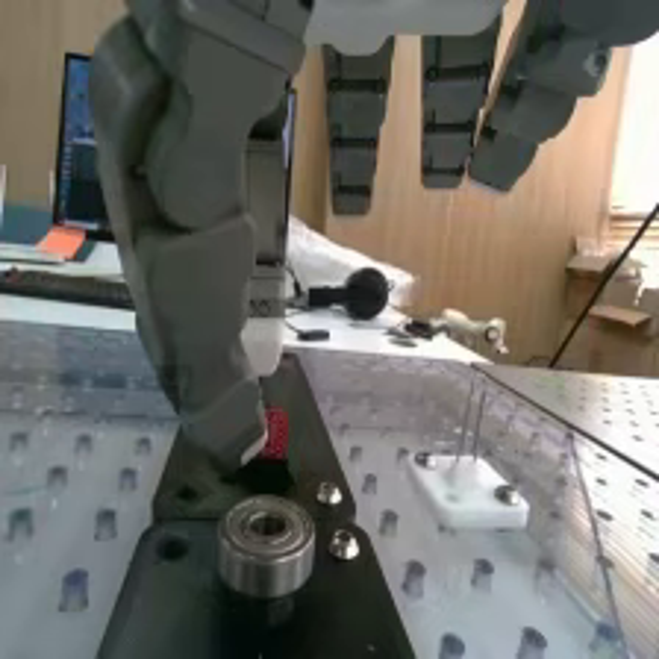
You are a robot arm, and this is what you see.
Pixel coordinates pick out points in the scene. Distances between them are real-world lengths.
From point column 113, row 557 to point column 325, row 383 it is 185 mm.
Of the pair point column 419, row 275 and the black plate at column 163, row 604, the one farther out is point column 419, row 275.
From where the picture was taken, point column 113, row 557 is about 120 mm away.
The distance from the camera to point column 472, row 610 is 120 mm.
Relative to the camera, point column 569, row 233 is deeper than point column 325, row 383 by 2741 mm.
